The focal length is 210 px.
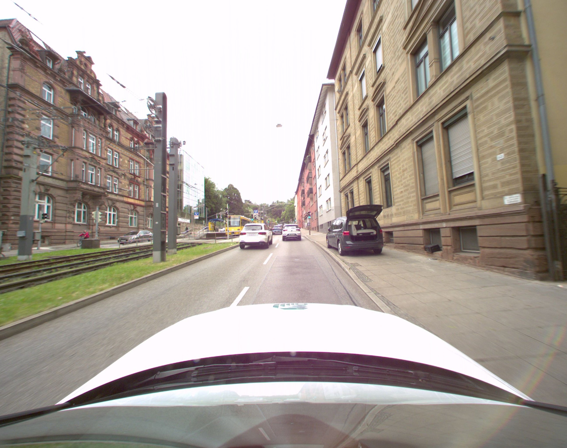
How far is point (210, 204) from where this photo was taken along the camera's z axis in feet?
212

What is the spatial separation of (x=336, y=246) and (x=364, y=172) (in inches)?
239

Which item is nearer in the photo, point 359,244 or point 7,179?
point 359,244

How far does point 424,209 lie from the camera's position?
805 cm

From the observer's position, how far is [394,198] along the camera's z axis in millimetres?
10065

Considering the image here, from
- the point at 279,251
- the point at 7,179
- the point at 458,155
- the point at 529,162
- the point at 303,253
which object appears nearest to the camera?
the point at 529,162

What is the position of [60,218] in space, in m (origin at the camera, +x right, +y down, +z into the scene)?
(-23.72, -0.44, 22.18)

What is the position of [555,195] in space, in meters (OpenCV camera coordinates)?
(5.87, -0.59, 4.64)

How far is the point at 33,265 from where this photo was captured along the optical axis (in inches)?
386

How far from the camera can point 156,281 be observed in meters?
5.93

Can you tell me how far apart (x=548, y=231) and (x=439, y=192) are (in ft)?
9.35

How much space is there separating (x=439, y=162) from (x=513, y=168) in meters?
2.34

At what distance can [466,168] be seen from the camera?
6.29m

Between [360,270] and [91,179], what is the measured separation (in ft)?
108

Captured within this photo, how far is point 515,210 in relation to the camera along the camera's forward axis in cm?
469

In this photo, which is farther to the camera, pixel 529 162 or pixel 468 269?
pixel 468 269

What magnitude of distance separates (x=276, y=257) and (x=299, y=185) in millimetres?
55693

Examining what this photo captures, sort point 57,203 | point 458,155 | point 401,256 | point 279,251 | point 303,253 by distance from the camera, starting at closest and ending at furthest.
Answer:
point 458,155
point 401,256
point 303,253
point 279,251
point 57,203

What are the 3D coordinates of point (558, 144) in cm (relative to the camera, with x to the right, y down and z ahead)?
(610, -173, 478)

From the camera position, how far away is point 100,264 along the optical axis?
9.28 metres

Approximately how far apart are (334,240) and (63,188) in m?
29.0

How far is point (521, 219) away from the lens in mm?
4644

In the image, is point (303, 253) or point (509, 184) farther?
point (303, 253)
